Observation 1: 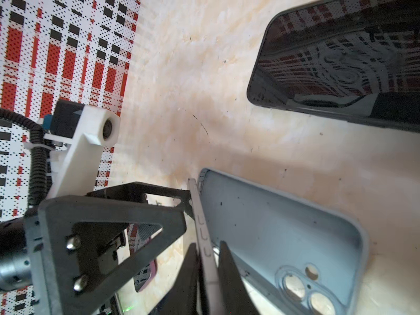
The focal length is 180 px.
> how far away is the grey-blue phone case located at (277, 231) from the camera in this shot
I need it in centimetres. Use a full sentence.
The distance between the lens and the grey-blue phone case located at (277, 231) is 14.3 centimetres.
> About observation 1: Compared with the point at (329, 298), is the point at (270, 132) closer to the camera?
no
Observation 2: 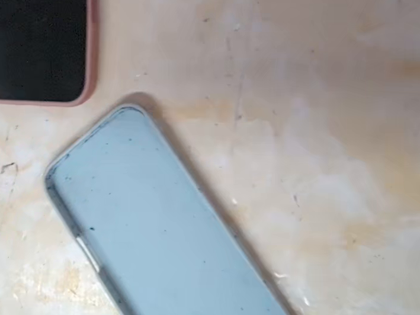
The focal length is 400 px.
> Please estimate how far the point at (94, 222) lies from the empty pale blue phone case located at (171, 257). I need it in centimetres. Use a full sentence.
Measured point to point, the point at (94, 222) and the empty pale blue phone case located at (171, 257) are 4.7 centimetres apart.
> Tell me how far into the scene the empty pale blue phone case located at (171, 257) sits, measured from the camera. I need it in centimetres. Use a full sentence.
By my estimate, the empty pale blue phone case located at (171, 257) is 21.9 centimetres from the camera.
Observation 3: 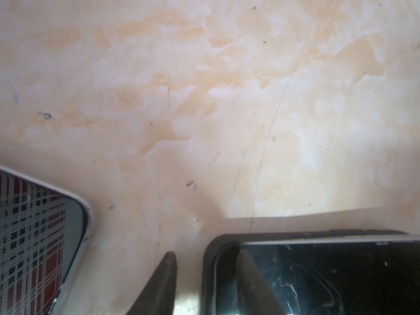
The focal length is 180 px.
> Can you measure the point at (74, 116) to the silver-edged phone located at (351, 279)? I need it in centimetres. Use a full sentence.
The segment joining the point at (74, 116) and the silver-edged phone located at (351, 279) has a length of 17.7 centimetres.
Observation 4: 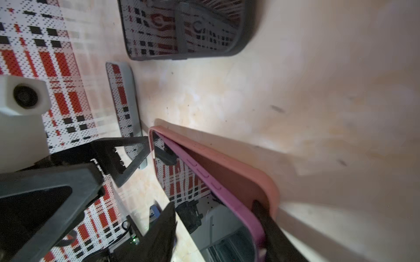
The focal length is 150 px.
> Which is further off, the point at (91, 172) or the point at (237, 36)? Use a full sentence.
Checking the point at (91, 172) against the point at (237, 36), the farther from the camera turns out to be the point at (91, 172).
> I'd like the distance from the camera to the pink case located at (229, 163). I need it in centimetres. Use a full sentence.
The depth of the pink case located at (229, 163) is 9.8 centimetres.
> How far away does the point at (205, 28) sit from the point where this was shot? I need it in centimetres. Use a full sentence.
The point at (205, 28) has a depth from the camera of 7.7 centimetres.
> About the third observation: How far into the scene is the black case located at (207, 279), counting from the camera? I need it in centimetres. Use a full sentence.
Seen from the camera, the black case located at (207, 279) lies at a depth of 9.7 centimetres.
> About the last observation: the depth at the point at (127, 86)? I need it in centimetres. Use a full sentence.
The range from the camera to the point at (127, 86) is 18.2 centimetres.
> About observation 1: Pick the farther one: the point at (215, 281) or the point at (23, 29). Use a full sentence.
When the point at (215, 281) and the point at (23, 29) are compared by camera distance, the farther is the point at (23, 29).
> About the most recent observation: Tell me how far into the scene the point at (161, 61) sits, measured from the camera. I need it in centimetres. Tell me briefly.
The depth of the point at (161, 61) is 12.9 centimetres.
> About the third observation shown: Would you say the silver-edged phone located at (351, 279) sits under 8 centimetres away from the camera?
no
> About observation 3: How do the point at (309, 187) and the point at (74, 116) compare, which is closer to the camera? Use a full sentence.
Between the point at (309, 187) and the point at (74, 116), the lens is nearest to the point at (74, 116).
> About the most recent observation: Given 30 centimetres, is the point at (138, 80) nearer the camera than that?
yes
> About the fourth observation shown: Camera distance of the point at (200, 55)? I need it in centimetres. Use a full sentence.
The point at (200, 55) lies at roughly 8.5 centimetres from the camera.
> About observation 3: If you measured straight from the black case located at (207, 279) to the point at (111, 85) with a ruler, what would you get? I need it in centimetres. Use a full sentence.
The distance separating the black case located at (207, 279) and the point at (111, 85) is roughly 10.8 centimetres.
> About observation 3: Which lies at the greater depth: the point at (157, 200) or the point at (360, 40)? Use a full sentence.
Of the point at (157, 200) and the point at (360, 40), the one sitting further away is the point at (360, 40).
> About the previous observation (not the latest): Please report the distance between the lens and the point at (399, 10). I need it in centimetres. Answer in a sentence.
The camera's distance to the point at (399, 10) comes out to 14.2 centimetres.
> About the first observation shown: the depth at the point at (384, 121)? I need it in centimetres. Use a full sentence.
The point at (384, 121) lies at roughly 9.7 centimetres from the camera.
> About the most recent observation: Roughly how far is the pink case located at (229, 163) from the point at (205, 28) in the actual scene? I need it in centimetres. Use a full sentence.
Measured point to point, the pink case located at (229, 163) and the point at (205, 28) are 7.6 centimetres apart.
